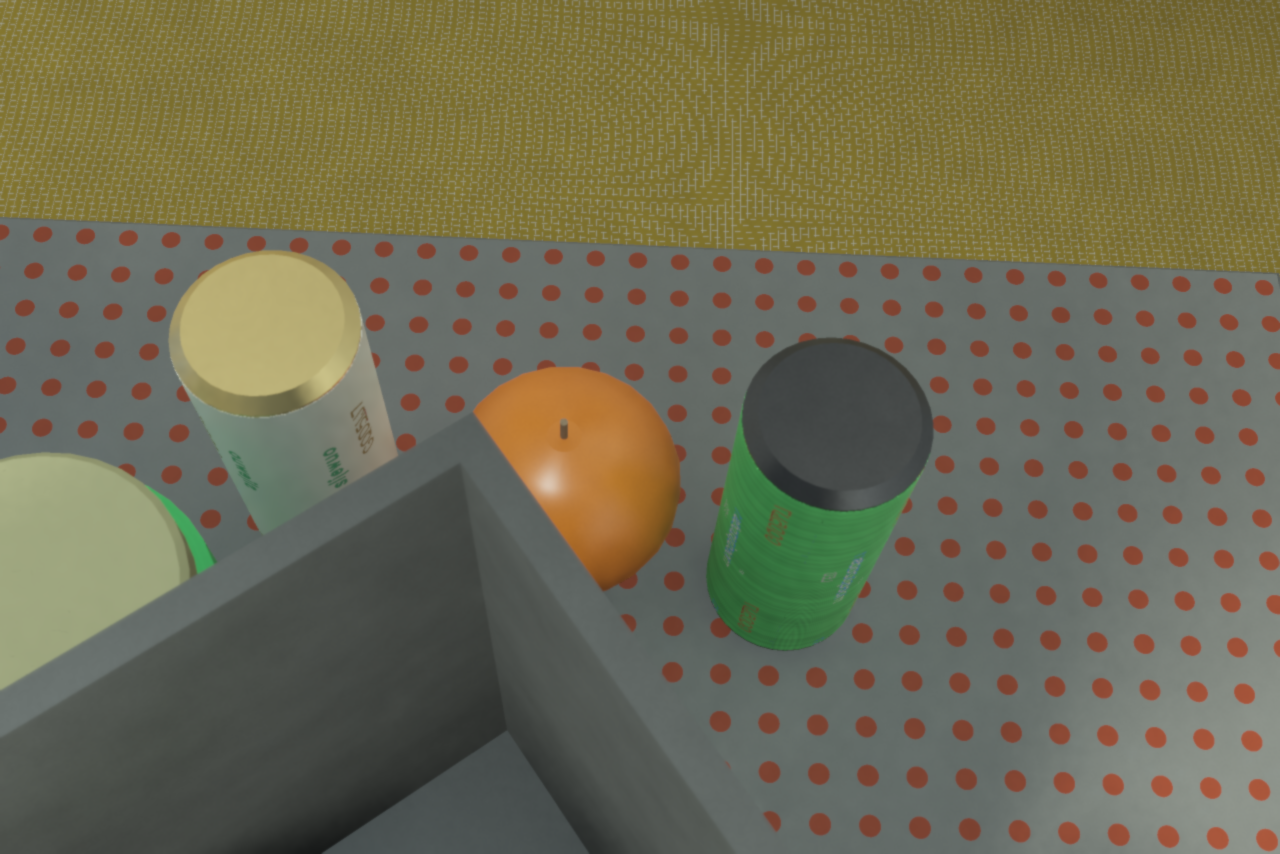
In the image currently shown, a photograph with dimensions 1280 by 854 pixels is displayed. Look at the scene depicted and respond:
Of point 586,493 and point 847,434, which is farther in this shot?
point 586,493

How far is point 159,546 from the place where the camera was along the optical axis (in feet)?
1.21

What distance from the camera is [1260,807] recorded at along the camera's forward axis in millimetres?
495

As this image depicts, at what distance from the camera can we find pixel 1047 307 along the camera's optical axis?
57.7 cm

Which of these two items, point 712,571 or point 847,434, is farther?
point 712,571

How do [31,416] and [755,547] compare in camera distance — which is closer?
[755,547]

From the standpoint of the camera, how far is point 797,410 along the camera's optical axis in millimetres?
403

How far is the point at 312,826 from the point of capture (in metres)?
0.44

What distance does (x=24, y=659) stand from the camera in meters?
0.35

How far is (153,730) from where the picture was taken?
31.1cm

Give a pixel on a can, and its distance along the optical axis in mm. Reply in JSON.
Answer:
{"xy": [814, 488], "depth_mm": 393}

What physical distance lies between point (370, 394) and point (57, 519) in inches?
3.88

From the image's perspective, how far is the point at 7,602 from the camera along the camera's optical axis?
361 millimetres

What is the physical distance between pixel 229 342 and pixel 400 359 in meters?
0.15

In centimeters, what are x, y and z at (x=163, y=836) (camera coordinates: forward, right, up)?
(36.8, -11.9, -10.2)

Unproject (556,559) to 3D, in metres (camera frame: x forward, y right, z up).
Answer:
(0.290, -0.016, -0.026)

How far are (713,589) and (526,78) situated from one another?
134.3 centimetres

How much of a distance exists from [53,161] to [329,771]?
1.45 meters
